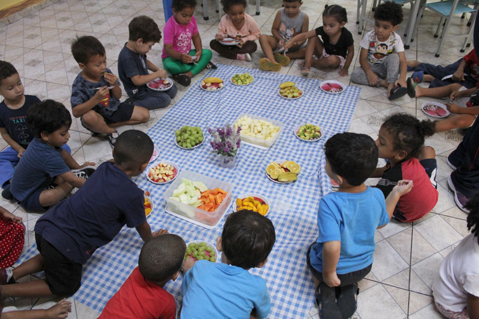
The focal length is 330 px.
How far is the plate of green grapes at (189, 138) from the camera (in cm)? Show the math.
Edge pixels: (174, 137), (204, 137)
True size ~ 26.4 cm
Size in the image = 204 - 174 = 30 px
Depth = focal length * true size / size in the image = 330 * 26.4 / 30 = 290.4 cm
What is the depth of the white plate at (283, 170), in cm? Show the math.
Edge pixels: (265, 171), (300, 171)
True size ~ 28.0 cm
Size in the image = 300 - 265 = 35 px
Depth = focal length * true size / size in the image = 330 * 28.0 / 35 = 264.0 cm
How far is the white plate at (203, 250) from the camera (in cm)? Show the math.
Edge pixels: (186, 249), (217, 253)
True size ~ 20.0 cm
Size in the image = sqrt((217 - 186)**2 + (253 - 249)**2) = 31 px
Depth = focal length * true size / size in the image = 330 * 20.0 / 31 = 212.9 cm
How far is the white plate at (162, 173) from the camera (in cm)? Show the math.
Edge pixels: (146, 172), (178, 172)
True size ~ 26.7 cm
Size in the image = 178 - 146 = 32 px
Depth = focal length * true size / size in the image = 330 * 26.7 / 32 = 275.3 cm
